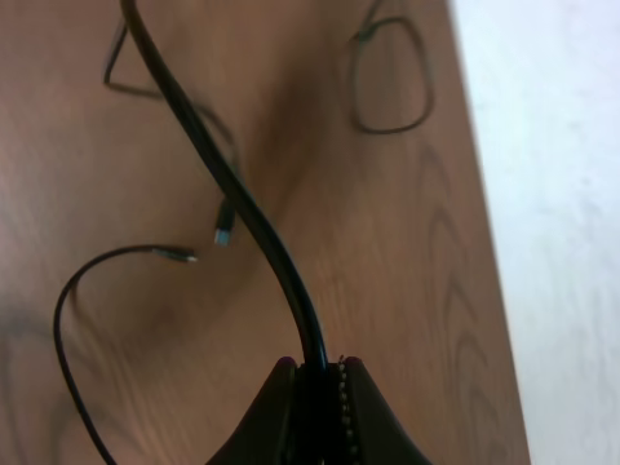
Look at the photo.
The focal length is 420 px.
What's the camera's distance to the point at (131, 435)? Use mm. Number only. 392
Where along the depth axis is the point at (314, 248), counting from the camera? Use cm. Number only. 47.0
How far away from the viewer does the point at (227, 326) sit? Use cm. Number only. 42.8
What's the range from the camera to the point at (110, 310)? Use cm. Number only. 37.0
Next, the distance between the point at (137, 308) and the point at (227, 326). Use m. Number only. 0.090
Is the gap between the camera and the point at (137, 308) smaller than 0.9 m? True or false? true
